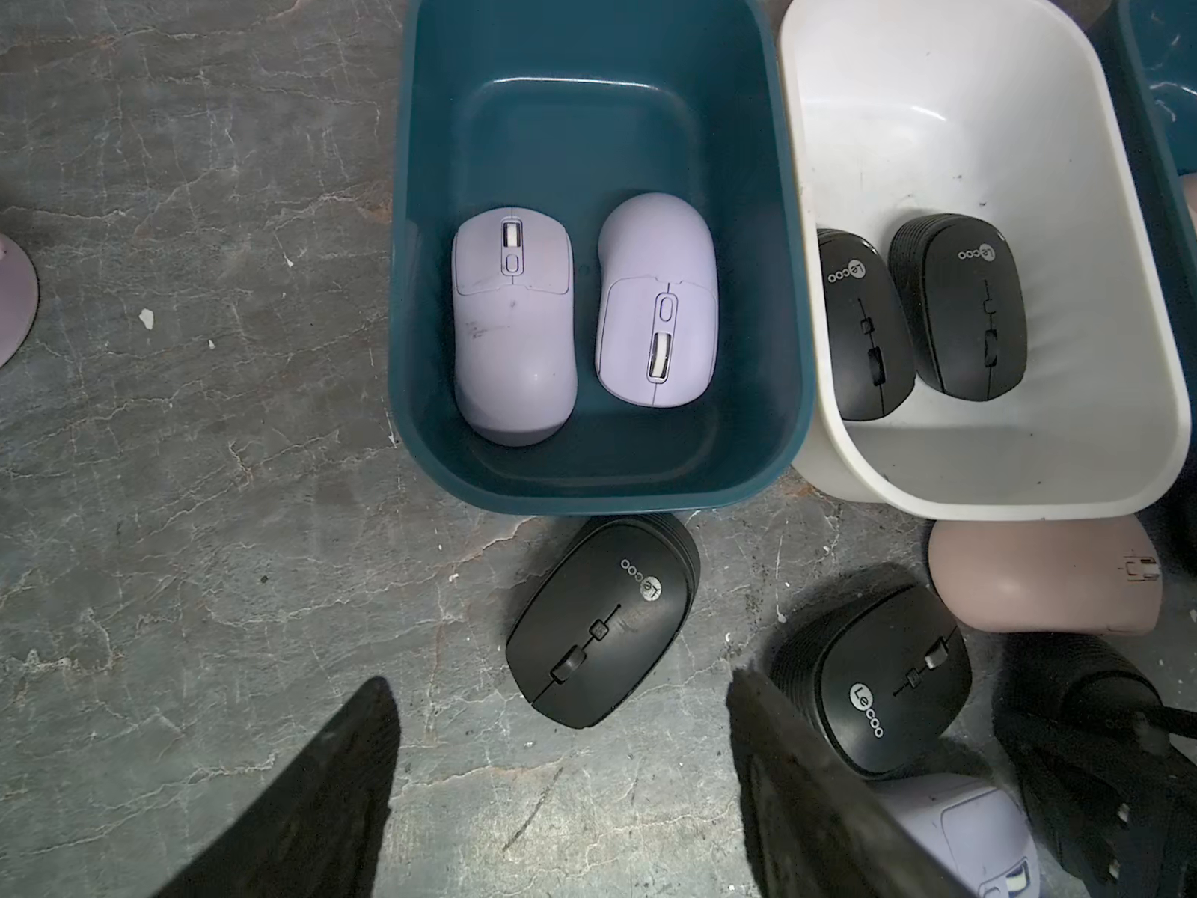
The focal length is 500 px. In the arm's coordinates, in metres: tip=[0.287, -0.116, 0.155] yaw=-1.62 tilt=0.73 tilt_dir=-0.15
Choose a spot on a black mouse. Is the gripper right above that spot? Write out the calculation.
Black mouse: pixel (598, 625)
Going straight down, the gripper lands at: (541, 635)
Gap right in the picture ≈ 0.024 m
Gap up in the picture ≈ 0.004 m
Picture right, in the arm's axes = (cos(yaw), sin(yaw)) = (cos(-1.62), sin(-1.62)) = (-0.049, -0.999)
Picture up, in the arm's axes = (-sin(yaw), cos(yaw)) = (0.999, -0.049)
Move = gap right · picture right + gap up · picture up = 0.024 · (-0.049, -0.999) + 0.004 · (0.999, -0.049) = (0.003, -0.024) m
Goal = tip + move = (0.287, -0.116) + (0.003, -0.024) = (0.290, -0.140) m
Length of the move = √(0.003² + (-0.024)²) = 0.024 m
Lined up (within 0.02 m)? 0.024 ≥ 0.02, so no
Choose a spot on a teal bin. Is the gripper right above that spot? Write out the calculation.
Teal bin: pixel (568, 107)
Going straight down, the gripper lands at: (541, 635)
Gap right in the picture ≈ 0.015 m
Gap up in the picture ≈ 0.263 m
Picture right, in the arm's axes = (cos(yaw), sin(yaw)) = (cos(-1.62), sin(-1.62)) = (-0.049, -0.999)
Picture up, in the arm's axes = (-sin(yaw), cos(yaw)) = (0.999, -0.049)
Move = gap right · picture right + gap up · picture up = 0.015 · (-0.049, -0.999) + 0.263 · (0.999, -0.049) = (0.262, -0.028) m
Goal = tip + move = (0.287, -0.116) + (0.262, -0.028) = (0.549, -0.144) m
Length of the move = √(0.262² + (-0.028)²) = 0.263 m
Lined up (within 0.02 m)? 0.263 ≥ 0.02, so no
